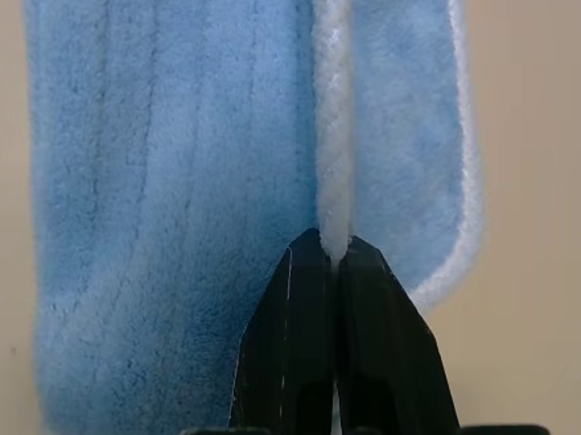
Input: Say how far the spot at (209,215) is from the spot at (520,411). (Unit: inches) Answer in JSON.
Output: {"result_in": 5.6}
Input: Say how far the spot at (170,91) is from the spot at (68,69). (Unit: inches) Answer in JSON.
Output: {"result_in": 1.0}
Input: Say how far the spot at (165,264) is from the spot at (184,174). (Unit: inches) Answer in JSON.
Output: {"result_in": 0.9}
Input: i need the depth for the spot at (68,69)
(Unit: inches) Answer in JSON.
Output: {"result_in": 4.7}
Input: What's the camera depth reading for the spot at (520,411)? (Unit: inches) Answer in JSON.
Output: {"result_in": 7.5}
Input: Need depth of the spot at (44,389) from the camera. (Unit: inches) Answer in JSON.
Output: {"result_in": 4.9}
